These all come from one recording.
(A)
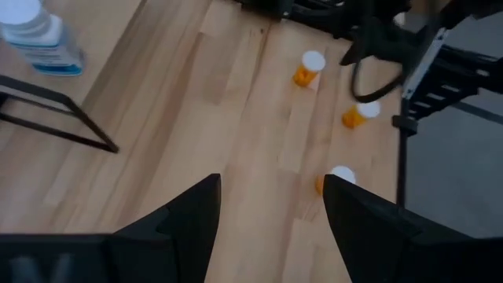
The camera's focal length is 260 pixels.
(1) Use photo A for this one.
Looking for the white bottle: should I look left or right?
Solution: left
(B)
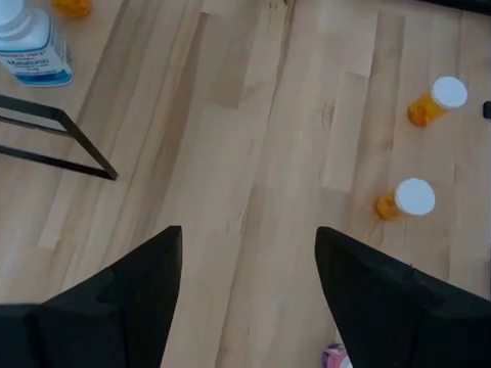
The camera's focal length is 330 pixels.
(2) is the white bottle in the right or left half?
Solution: left
